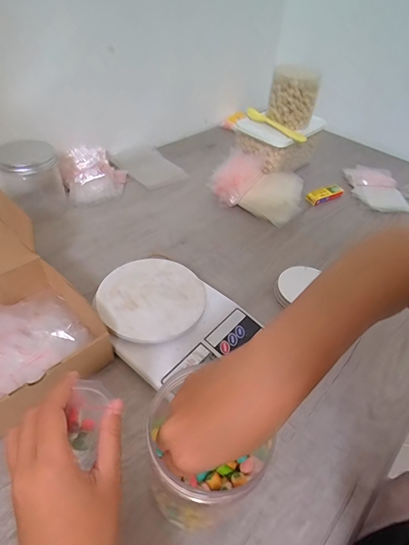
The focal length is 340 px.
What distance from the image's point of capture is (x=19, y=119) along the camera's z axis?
589mm

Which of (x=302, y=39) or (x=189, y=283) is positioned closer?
(x=189, y=283)

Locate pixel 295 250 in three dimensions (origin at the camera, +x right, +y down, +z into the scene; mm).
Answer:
(155, -38, 580)

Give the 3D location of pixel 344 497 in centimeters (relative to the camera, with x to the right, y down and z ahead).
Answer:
(13.2, 21.2, 31.8)

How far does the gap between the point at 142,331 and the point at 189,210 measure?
290 mm

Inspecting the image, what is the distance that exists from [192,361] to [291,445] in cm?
13.3

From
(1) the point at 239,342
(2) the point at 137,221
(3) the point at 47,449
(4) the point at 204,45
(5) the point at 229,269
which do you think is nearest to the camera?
(3) the point at 47,449

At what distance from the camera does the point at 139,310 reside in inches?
16.17

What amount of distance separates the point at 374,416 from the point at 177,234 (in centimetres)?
38.1

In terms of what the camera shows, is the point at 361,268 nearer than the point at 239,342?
Yes

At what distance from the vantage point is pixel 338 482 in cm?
32.6

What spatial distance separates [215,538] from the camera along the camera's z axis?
0.945 feet

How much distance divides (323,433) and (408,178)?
0.665m

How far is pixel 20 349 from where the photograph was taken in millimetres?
387

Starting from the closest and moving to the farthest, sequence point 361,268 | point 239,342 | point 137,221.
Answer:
point 361,268 < point 239,342 < point 137,221

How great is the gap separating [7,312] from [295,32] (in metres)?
0.793

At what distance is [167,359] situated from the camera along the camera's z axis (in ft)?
1.247

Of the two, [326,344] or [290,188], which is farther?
[290,188]

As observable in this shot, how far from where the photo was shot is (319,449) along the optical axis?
34.6 centimetres

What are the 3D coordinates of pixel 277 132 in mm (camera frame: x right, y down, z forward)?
(146, -280, 676)

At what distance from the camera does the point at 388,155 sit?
0.898 metres

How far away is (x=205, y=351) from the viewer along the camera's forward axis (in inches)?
15.58

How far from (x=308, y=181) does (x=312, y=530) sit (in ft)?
2.158
